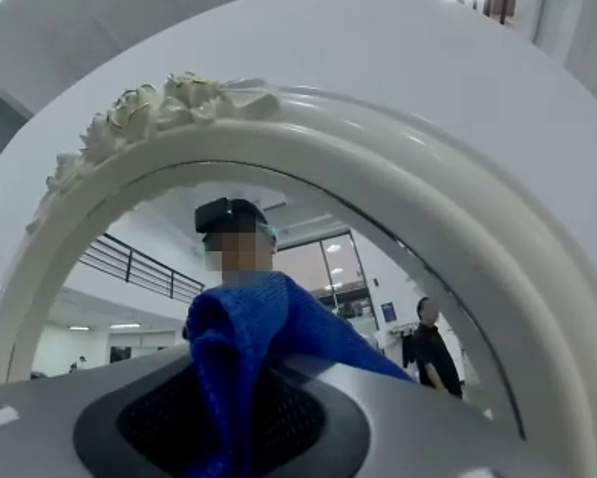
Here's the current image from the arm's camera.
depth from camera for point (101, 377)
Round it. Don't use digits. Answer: Five centimetres.
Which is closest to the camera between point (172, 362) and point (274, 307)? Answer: Point (172, 362).
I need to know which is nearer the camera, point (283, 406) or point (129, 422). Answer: Point (129, 422).
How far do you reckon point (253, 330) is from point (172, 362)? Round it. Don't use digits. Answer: Three centimetres.
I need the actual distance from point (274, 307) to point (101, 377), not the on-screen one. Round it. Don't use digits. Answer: Seven centimetres.
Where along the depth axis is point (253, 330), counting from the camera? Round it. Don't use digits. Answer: Eight centimetres.
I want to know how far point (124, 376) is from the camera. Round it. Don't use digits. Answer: Six centimetres.
